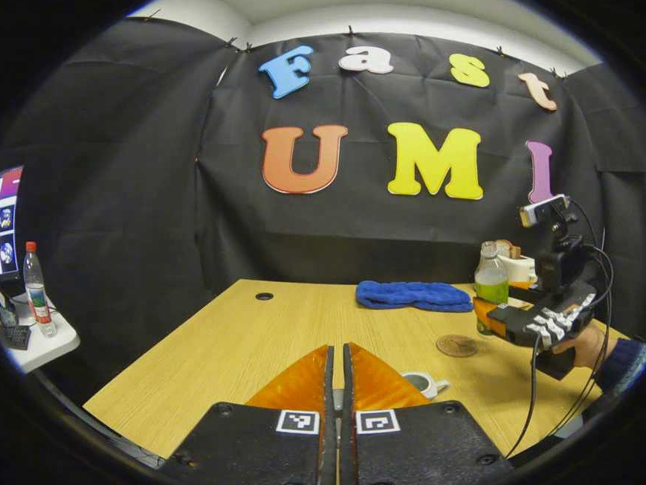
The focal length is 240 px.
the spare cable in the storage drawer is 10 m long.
What distance is there between the spot at (207, 132) and the coaster seen at (456, 346), in metres? -> 1.097 m
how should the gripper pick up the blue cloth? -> pinch it gently around the middle and lift it straight up, since it's soft.
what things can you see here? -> a wooden table, a blue cloth, a bottle of green liquid, a round coaster, a white cup, two grippers, a plastic bottle with a red cap, part of a screen and big colorful letters.
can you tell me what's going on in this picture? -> a gripper with orange fingers points at a wooden table while a hand on the right holds another gripper by a bottle of green liquid, with colorful letters on a black backdrop behind.
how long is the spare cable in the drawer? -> 10 m
